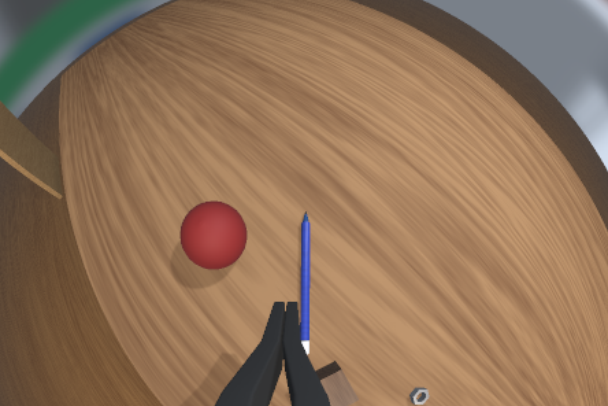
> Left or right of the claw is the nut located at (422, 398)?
right
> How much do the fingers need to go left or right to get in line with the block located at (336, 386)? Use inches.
right: 1.3
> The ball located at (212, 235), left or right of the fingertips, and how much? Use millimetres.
left: 56
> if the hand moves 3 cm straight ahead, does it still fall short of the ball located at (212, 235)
Yes.
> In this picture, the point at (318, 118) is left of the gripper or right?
right
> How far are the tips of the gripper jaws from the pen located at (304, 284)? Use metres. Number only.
0.081
